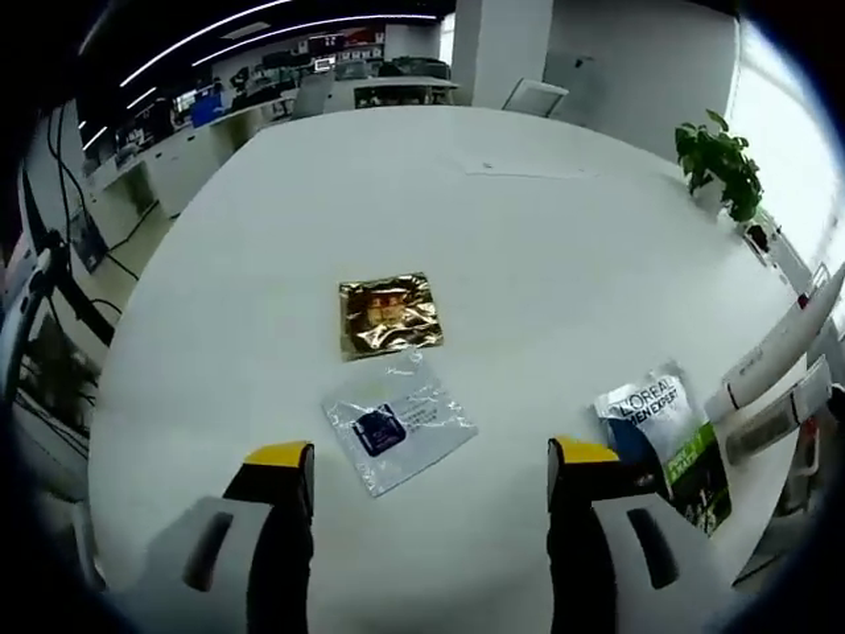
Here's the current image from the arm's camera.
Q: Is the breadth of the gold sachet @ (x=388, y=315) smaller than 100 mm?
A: Yes.
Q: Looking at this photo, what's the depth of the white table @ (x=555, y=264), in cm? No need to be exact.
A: 23 cm.
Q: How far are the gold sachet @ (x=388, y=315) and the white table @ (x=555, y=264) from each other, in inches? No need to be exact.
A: 6 in.
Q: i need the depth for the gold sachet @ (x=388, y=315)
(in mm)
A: 186 mm.
